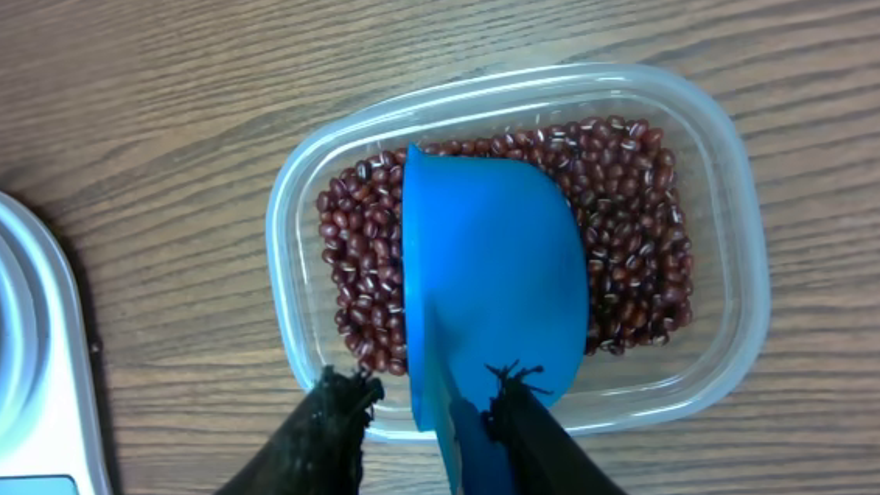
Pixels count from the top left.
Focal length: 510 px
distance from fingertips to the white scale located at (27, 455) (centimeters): 29
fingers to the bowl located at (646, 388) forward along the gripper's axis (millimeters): 54
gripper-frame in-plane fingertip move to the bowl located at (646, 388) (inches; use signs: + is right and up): (3, -2)
